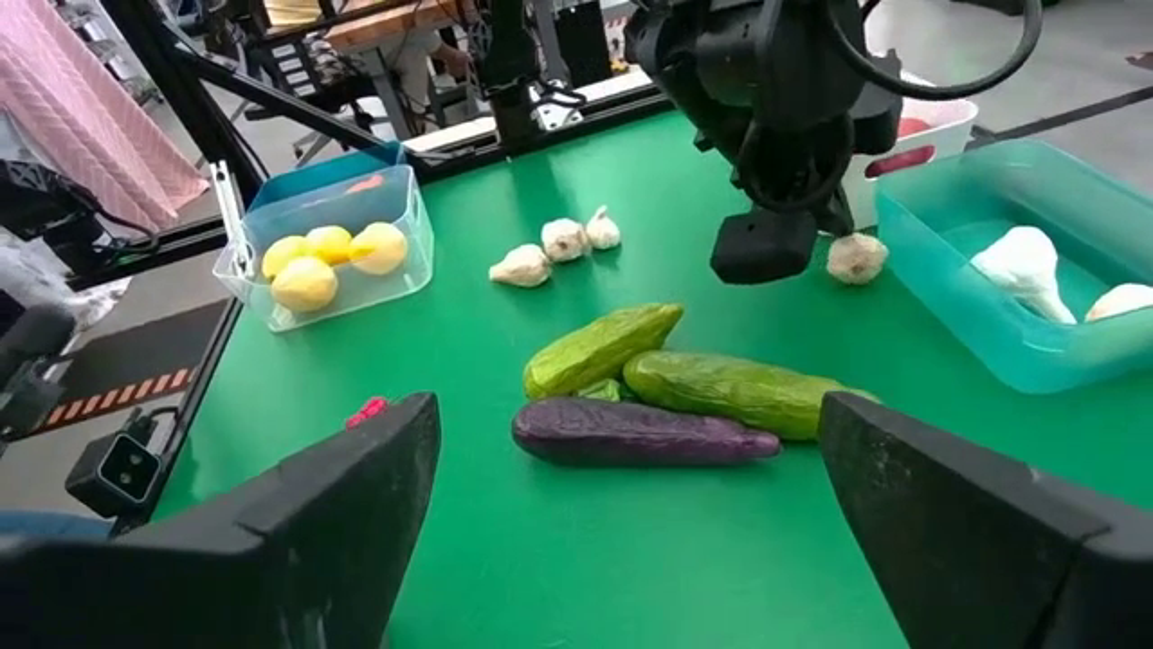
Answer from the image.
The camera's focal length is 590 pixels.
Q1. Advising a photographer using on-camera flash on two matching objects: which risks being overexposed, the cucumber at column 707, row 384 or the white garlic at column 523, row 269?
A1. the cucumber

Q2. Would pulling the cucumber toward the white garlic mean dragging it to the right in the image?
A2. no

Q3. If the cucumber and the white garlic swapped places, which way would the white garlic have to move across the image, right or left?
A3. right

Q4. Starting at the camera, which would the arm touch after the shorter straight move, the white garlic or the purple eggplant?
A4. the purple eggplant

